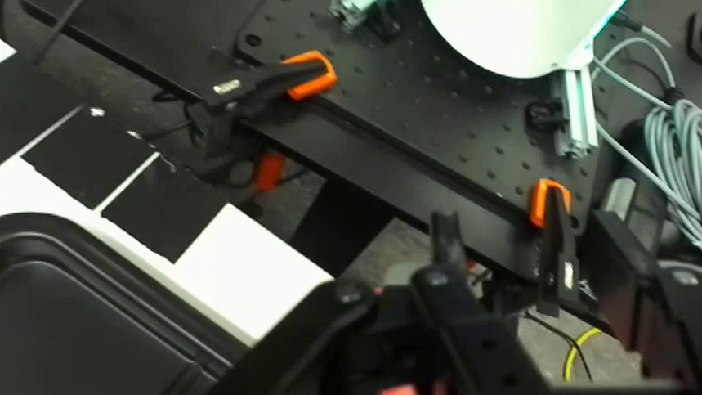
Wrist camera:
- Point (194,179) is how far from the camera?
- About 15.0 in.
- Point (187,310) or point (391,209), farther from camera?
- Point (391,209).
- Find the distance between point (412,41) and the camera.
- About 19.5 in.
